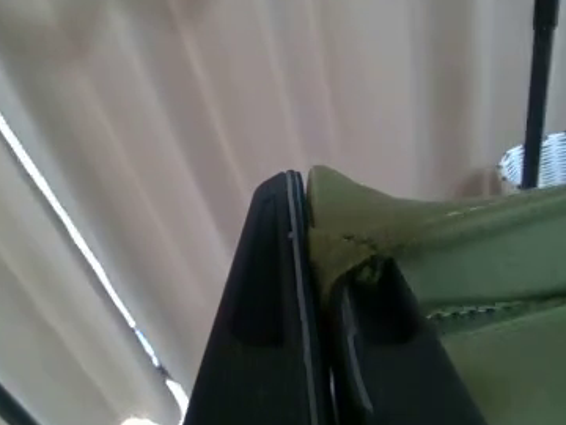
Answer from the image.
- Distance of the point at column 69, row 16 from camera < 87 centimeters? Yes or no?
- Yes.
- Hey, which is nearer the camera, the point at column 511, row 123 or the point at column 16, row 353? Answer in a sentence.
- I'd say the point at column 16, row 353.
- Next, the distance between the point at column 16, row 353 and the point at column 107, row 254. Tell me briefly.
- ~24.5 centimeters
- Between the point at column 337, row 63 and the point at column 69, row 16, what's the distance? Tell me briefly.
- Approximately 40.9 centimeters.
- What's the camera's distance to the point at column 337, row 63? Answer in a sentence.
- I'd say 83.8 centimeters.
